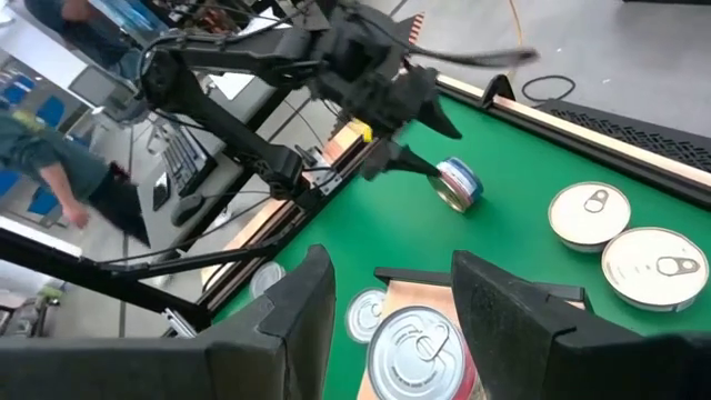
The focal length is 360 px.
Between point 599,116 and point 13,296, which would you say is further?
point 13,296

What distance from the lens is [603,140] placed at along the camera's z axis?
0.512 meters

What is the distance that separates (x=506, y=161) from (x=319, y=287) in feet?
1.905

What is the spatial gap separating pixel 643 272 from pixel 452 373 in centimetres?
25.6

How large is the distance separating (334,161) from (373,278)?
332mm

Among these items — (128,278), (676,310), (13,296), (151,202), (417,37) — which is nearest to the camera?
(676,310)

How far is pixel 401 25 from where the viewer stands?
2.784m

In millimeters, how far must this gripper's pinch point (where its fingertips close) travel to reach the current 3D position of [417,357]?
218

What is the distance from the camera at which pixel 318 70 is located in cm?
45.2

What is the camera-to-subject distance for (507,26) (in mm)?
2139

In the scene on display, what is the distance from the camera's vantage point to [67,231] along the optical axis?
468.3cm

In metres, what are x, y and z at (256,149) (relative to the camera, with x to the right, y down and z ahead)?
(-0.194, -0.098, 0.672)

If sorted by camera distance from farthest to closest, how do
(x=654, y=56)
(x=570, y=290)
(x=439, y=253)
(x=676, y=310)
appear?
(x=654, y=56), (x=439, y=253), (x=676, y=310), (x=570, y=290)

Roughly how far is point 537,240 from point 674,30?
1674 mm

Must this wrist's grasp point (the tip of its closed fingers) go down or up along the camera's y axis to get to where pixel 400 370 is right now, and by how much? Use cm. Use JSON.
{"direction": "down", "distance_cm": 12.0}

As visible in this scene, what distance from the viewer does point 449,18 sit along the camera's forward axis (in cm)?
254.3

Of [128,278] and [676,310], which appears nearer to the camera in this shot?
[676,310]

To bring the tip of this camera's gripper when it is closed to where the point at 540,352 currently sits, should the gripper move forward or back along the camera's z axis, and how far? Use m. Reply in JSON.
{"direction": "back", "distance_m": 0.047}

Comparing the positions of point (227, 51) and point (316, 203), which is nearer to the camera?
point (227, 51)

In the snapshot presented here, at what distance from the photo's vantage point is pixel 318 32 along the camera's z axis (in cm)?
46.6

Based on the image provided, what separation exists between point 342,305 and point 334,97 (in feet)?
1.152

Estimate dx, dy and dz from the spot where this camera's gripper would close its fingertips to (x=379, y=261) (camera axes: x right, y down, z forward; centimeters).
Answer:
(2.3, 8.7, 52.6)

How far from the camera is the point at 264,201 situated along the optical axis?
3.184 ft

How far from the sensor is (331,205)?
79.6 cm

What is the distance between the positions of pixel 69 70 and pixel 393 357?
6.011 meters

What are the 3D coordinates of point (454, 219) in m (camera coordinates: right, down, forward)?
(0.156, 0.029, 0.594)

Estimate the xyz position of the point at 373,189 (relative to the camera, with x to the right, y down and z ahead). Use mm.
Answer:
(28, -26, 746)
